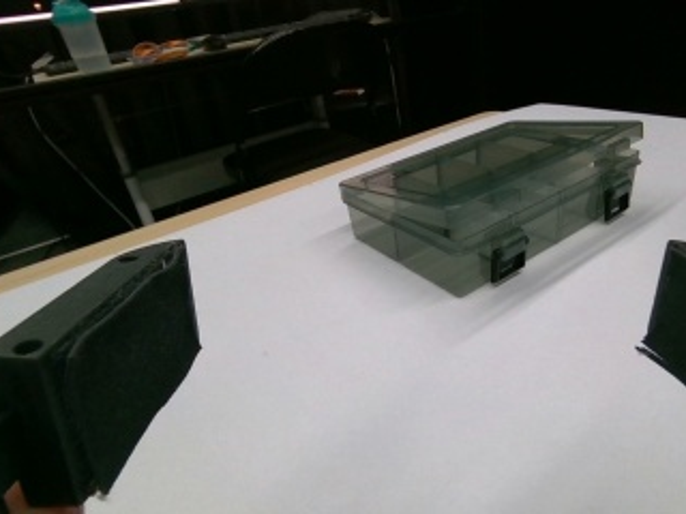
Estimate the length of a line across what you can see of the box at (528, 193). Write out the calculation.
Physical size ≈ 21.2 cm
Endpoints: (375, 248), (638, 154)
Size in the image = √((638 - 375)² + (248 - 154)²) = 279 px
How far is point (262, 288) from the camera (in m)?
0.33
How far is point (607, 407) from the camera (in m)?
0.21
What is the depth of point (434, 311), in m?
0.28
